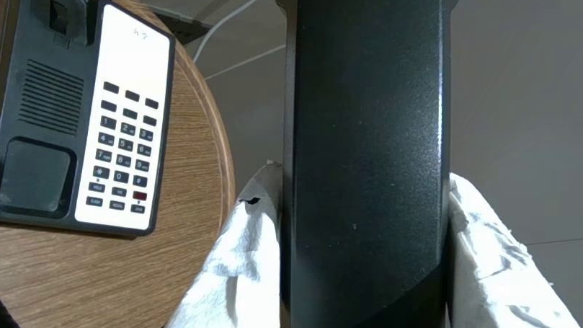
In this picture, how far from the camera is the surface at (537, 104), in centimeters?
It's roughly 78.5 cm from the lens.

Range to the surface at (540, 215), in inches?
Around 30.3 in.

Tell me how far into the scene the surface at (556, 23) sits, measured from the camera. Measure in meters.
About 0.773 m.

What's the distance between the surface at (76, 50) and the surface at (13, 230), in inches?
Just about 6.5 in.

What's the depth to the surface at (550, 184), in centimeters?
About 76.3 cm from the camera.

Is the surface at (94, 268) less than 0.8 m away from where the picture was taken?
Yes.

